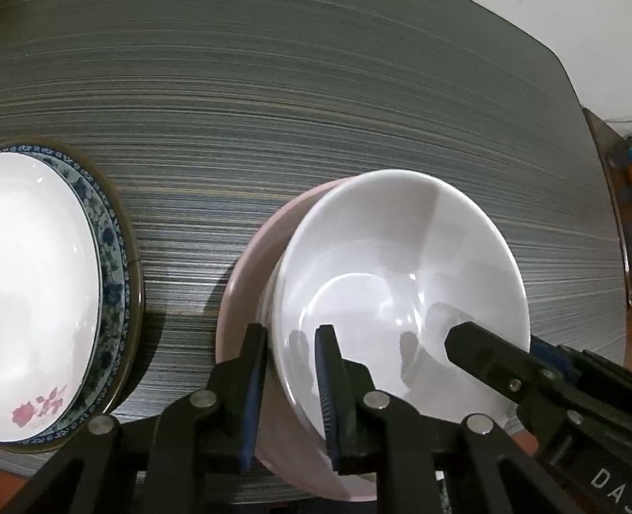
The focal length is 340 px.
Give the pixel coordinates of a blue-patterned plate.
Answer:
(112, 249)

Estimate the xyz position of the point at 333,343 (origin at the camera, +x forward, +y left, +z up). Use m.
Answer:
(0.106, -0.006, -0.027)

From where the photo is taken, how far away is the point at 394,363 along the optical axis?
165 mm

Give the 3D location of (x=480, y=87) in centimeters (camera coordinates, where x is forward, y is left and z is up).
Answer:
(28.5, -16.6, 16.5)

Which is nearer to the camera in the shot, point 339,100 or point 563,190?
point 339,100

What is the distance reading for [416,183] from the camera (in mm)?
128

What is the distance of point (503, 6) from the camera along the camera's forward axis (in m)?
0.365

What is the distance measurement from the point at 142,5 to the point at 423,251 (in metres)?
0.272

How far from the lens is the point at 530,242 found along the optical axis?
0.841ft

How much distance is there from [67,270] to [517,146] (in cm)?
36.8

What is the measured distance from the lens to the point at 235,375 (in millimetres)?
86

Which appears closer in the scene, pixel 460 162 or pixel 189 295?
pixel 189 295

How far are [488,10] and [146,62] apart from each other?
1.531 feet

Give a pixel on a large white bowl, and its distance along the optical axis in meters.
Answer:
(407, 260), 0.158 meters

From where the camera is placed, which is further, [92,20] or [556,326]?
[556,326]

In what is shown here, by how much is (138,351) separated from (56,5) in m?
0.293

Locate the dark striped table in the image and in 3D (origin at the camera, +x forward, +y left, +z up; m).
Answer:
(297, 83), at (0.216, 0.011, 0.119)

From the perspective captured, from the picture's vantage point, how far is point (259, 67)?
210 mm

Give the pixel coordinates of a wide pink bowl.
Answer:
[242, 287]

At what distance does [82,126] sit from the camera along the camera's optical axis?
6.52 inches

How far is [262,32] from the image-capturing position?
8.60 inches
